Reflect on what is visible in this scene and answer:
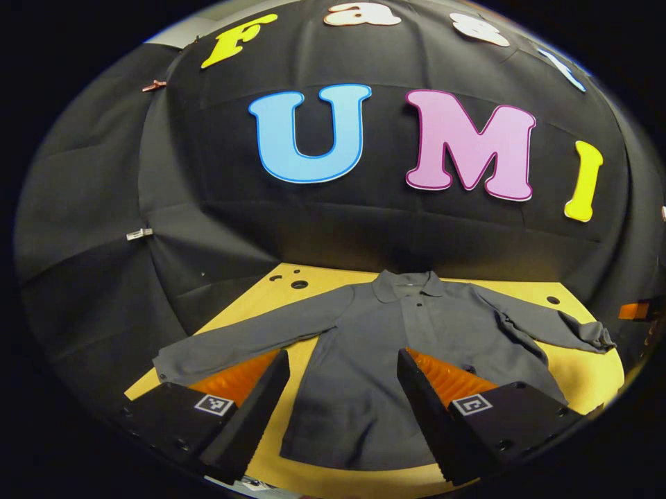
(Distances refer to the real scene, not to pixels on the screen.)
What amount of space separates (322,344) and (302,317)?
108mm

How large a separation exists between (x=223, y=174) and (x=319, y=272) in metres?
0.49

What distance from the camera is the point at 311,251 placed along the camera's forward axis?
0.73 meters

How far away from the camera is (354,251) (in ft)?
2.24

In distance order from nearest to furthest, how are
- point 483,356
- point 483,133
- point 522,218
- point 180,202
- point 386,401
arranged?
point 386,401 < point 483,356 < point 483,133 < point 522,218 < point 180,202

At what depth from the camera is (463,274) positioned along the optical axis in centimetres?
62.3

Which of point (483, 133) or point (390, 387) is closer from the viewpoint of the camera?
point (390, 387)

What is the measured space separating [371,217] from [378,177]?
4.98 inches

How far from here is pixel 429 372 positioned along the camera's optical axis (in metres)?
0.10

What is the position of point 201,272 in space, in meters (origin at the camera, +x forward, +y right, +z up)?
(0.736, -0.501, -0.097)

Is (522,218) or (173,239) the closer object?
(522,218)

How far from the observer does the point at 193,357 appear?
33.8cm

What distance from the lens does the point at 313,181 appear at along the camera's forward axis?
55.9 centimetres

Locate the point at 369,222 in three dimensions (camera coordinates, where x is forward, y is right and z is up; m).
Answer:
(0.604, 0.100, 0.084)

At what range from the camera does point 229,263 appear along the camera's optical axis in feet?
2.55

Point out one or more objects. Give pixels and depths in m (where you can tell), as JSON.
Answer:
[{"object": "wooden table", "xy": [583, 378]}, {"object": "grey collared shirt", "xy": [379, 346], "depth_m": 0.395}]

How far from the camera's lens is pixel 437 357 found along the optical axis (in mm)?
339

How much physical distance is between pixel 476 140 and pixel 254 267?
0.86m
